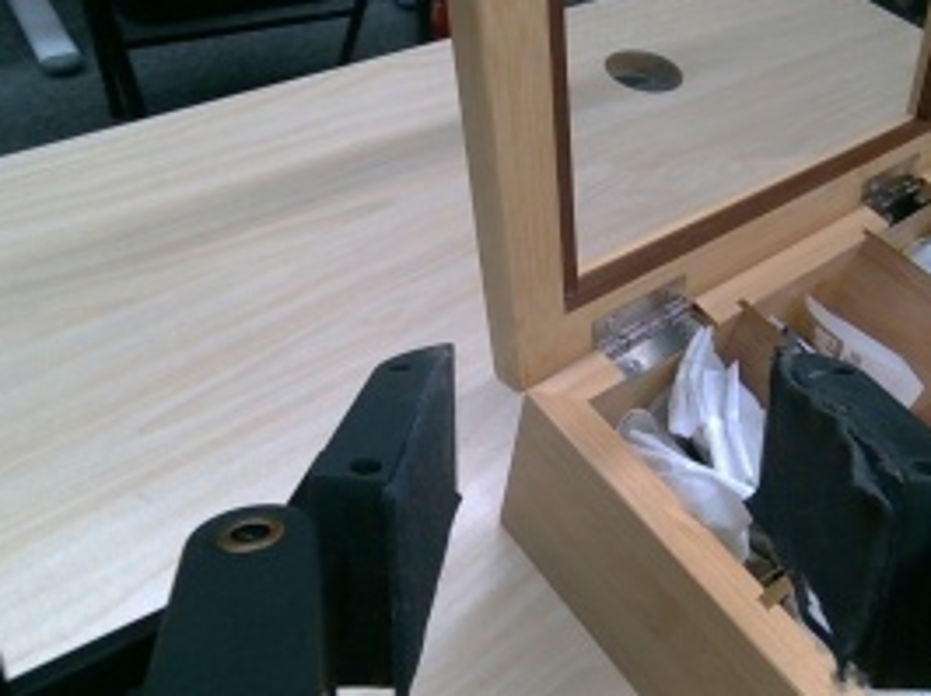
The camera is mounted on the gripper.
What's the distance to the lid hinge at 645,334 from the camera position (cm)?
22.7 cm.

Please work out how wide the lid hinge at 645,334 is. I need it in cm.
1.9 cm.

